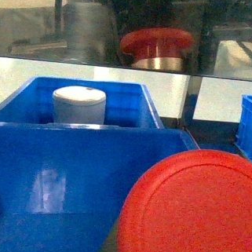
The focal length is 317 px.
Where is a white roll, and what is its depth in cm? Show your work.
Position in the image: (78, 104)
Edges: (53, 104), (105, 105)
Span in pixels = √((105 − 53)² + (105 − 104)²) = 52 px
Actual span ≈ 13.7 cm
Distance from the camera = focal length × actual span / span in pixels = 317 × 13.7 / 52 = 83.5 cm
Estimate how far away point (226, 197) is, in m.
0.07
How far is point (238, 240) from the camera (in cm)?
6.3
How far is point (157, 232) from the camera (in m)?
0.06
